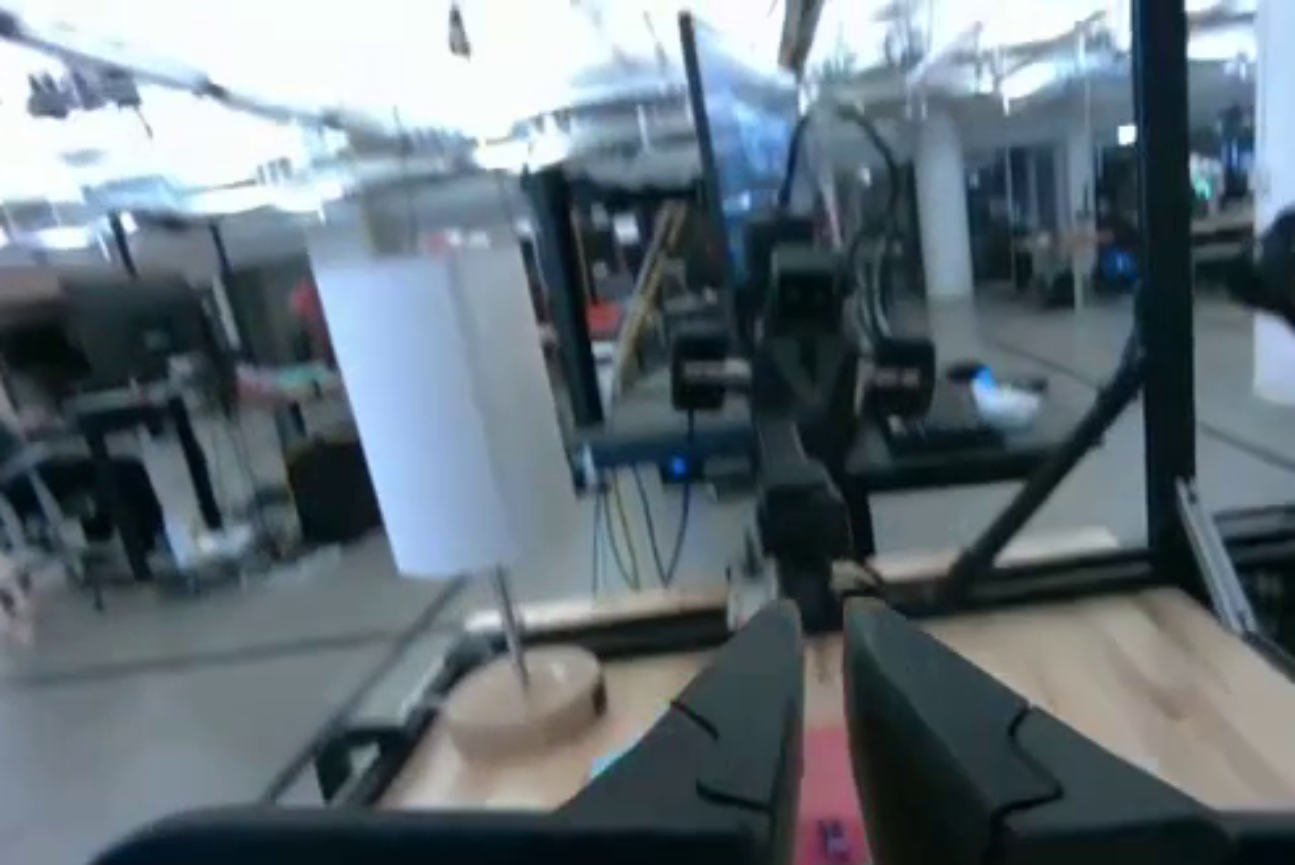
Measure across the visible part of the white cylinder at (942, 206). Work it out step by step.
Real size ≈ 104.4 cm
Edges: (936, 114), (948, 298)
Size in the image = √((948 - 936)² + (298 - 114)²) = 184 px
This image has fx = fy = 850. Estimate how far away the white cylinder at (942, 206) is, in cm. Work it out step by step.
Depth = focal length × real size / size in the image = 850 × 104.4 / 184 = 482.3 cm
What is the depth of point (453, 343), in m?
0.625
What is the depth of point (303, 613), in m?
3.761
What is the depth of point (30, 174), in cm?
449.9
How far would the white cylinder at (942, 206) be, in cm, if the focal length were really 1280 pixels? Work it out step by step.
Depth = focal length × real size / size in the image = 1280 × 104.4 / 184 = 726.3 cm
